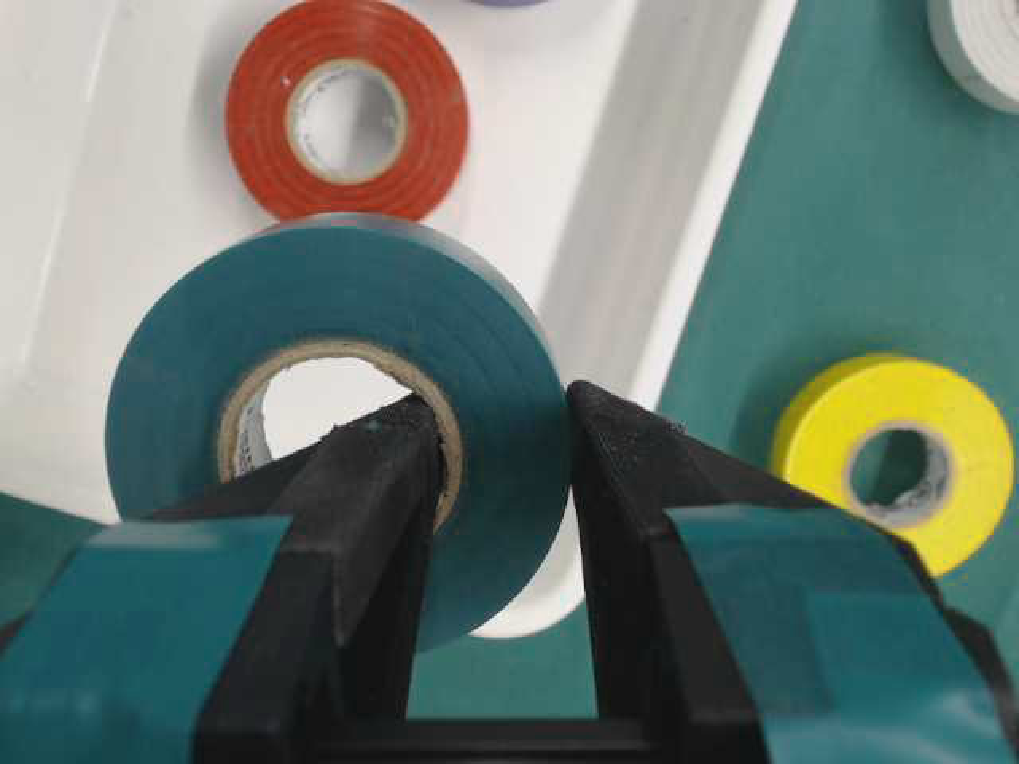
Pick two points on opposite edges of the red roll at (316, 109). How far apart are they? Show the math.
Actual size ≈ 7.2 cm
Opposite edges: (226, 109), (465, 109)
Size in pixels = 465 − 226 = 239 px
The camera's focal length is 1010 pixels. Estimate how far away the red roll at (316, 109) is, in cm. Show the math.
Distance from the camera = focal length × actual size / size in pixels = 1010 × 7.2 / 239 = 30.4 cm
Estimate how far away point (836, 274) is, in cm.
33.5
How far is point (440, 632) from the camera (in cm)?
15.8
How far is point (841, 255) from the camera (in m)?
0.334
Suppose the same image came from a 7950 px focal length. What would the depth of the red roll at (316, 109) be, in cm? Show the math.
Distance from the camera = focal length × actual size / size in pixels = 7950 × 7.2 / 239 = 239.5 cm
